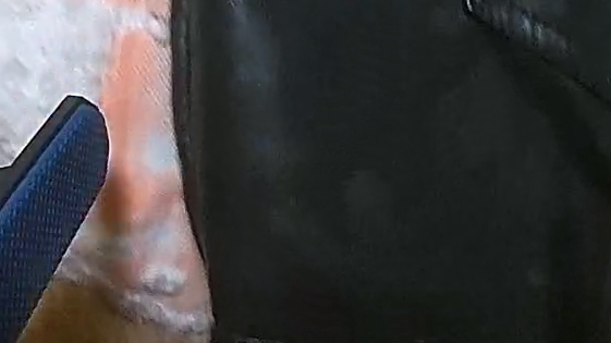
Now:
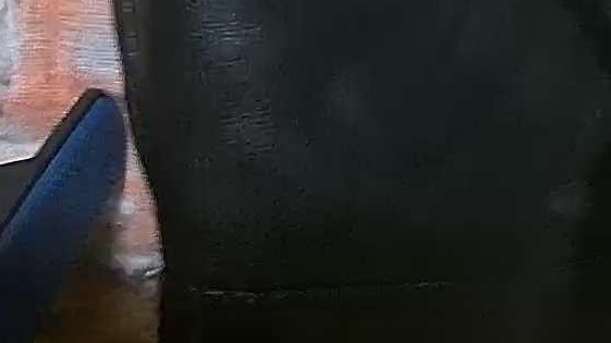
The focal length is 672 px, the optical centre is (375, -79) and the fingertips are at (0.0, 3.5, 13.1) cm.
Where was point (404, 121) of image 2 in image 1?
[408, 211]
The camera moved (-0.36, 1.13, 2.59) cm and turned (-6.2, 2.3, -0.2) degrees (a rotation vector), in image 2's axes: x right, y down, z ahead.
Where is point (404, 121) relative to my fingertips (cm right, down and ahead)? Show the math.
In image 1: (408, 211)
Lens distortion: large, but it has little effect on this depth
Without the rotation = (408, 211) rotated by (6.2, -2.3, 0.2) degrees = (379, 128)
Parallax in x = 379 - 404 = -25 px
Pixels from centre = 379 - 375 = 4 px
Depth = (focal length · move right - pixels from centre · move ahead) / parallax = (672 · (-0.36) - 4 · 2.59) / (-25) = (-241.92 - 10.36) / (-25) = -252.28 / (-25) = 10.1 cm
Right of the camera = (x - centre x) · depth / focal length = (404 - 375) · 10.1 / 672 = 0.4 cm
Down from the camera = (y - centre y) · depth / focal length = (121 - (-79)) · 10.1 / 672 = 3.0 cm
From the fingertips = (right, down, depth) - fingertips = (0.4, 3.0, 10.1) - (0.0, 3.5, 13.1) = (0.4, -0.5, -3.0) cm
Between the fingers? maybe
